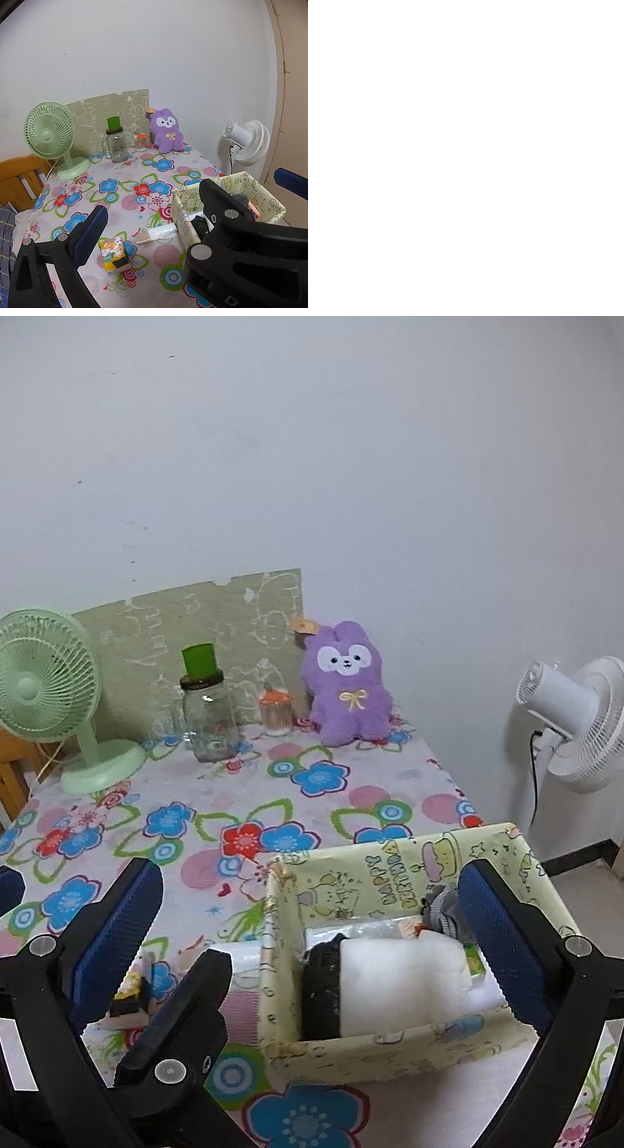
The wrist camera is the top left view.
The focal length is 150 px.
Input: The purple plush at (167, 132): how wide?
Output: 4.8 inches
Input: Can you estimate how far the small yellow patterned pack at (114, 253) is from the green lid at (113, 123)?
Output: 18.1 inches
